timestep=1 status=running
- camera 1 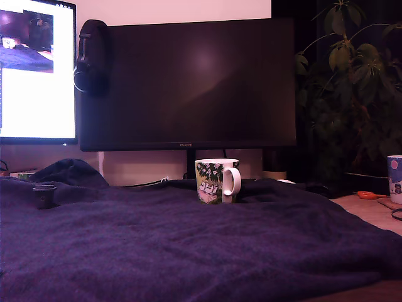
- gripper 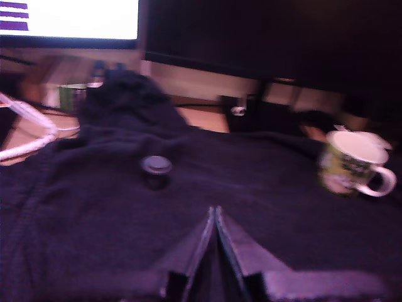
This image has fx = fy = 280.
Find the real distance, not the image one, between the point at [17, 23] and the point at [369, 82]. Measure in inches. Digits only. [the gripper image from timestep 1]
23.8
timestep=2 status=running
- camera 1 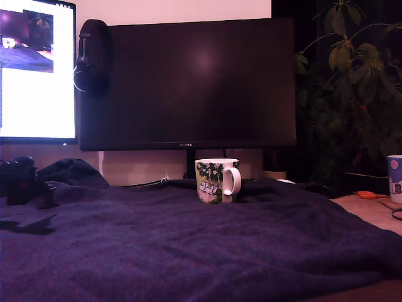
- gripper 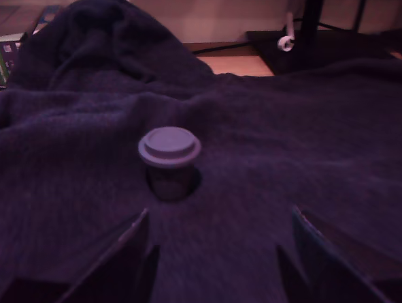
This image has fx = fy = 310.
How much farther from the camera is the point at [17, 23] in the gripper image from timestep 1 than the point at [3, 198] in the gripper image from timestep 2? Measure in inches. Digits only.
8.9
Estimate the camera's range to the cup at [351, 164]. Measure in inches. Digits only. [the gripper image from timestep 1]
16.6
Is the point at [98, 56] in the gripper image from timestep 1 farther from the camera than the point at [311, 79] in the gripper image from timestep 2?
Yes.
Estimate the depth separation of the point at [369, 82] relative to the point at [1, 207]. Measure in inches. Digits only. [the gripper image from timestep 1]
10.2
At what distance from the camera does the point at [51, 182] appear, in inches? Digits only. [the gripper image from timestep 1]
12.9
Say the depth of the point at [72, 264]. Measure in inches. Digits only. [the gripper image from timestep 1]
10.8
